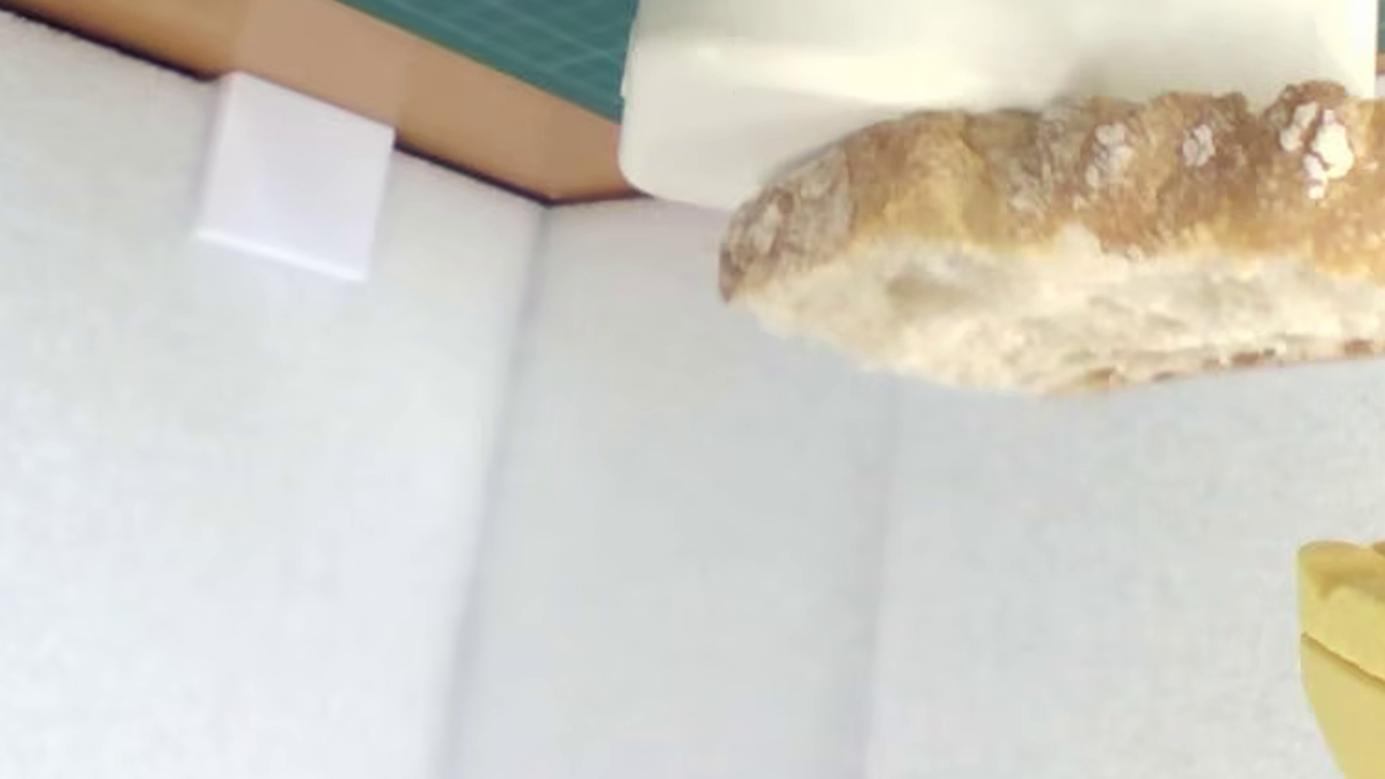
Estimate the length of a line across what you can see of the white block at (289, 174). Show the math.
Actual size ≈ 8.1 cm
Opposite edges: (206, 154), (383, 198)
Size in the image = √((383 − 206)² + (198 − 154)²) = 182 px
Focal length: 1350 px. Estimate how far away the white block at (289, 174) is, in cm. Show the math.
Depth = focal length × actual size ÷ size in the image = 1350 × 8.1 ÷ 182 = 60.1 cm
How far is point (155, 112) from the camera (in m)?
0.552
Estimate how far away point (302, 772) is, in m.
0.586
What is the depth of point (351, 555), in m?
0.604
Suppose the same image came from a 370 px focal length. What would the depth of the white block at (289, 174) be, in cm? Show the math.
Depth = focal length × actual size ÷ size in the image = 370 × 8.1 ÷ 182 = 16.5 cm
